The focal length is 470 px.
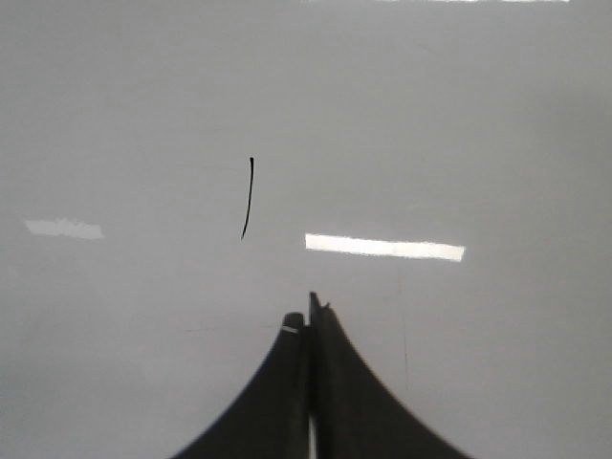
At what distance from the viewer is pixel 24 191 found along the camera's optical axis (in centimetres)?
41.9

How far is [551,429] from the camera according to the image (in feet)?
1.18

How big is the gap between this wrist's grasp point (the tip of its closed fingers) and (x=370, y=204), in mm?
286

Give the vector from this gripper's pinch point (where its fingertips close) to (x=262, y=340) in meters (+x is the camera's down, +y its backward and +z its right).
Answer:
(0.068, -0.268, -0.036)

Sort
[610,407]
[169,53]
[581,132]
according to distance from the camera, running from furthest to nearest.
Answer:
[169,53] → [581,132] → [610,407]

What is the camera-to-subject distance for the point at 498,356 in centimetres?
36.9

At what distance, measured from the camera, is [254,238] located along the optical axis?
0.40 meters

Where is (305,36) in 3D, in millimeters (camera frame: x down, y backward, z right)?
(-160, -417, 2)

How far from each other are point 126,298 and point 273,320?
0.12 metres

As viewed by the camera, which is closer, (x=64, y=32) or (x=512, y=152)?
(x=512, y=152)

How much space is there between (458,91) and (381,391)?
0.37 metres

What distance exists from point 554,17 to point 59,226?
0.46m

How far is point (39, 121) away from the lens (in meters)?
0.43

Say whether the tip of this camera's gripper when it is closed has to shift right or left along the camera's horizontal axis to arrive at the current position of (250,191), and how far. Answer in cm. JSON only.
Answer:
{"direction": "left", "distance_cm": 4.9}

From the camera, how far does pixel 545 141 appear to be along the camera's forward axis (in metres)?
0.39

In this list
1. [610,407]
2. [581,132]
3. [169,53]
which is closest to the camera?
[610,407]

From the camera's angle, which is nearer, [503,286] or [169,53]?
[503,286]

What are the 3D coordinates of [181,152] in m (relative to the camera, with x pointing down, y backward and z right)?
(-0.058, -0.413, -0.107)

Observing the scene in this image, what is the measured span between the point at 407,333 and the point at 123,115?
308mm

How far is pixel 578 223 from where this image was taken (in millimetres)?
379

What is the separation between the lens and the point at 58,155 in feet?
1.38

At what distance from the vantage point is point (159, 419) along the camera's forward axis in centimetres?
38.2

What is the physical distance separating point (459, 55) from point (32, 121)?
0.38 m

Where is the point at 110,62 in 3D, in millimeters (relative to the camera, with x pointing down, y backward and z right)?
(-141, -430, -174)

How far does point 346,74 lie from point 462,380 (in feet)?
0.88

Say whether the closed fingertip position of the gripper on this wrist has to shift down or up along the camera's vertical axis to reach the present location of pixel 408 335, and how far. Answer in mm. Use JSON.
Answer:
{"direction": "down", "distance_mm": 61}

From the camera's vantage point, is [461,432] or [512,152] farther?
[512,152]
